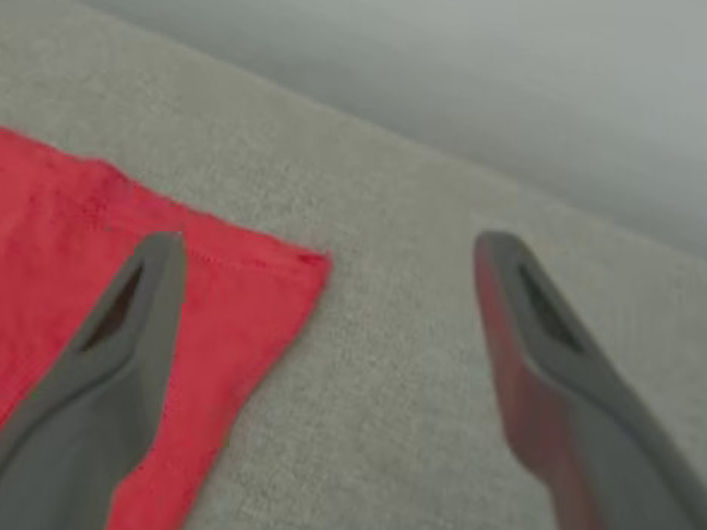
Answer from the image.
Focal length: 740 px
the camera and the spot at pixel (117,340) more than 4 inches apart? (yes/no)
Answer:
no
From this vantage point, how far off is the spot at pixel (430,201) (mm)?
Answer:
Estimated at 314 millimetres.
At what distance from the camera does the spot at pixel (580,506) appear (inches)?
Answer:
That's 2.9 inches.
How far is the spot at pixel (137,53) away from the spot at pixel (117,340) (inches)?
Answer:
That's roughly 10.8 inches.
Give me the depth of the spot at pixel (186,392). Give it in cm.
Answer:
It's about 25.3 centimetres away.
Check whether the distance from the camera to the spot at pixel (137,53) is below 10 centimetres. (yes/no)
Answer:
no
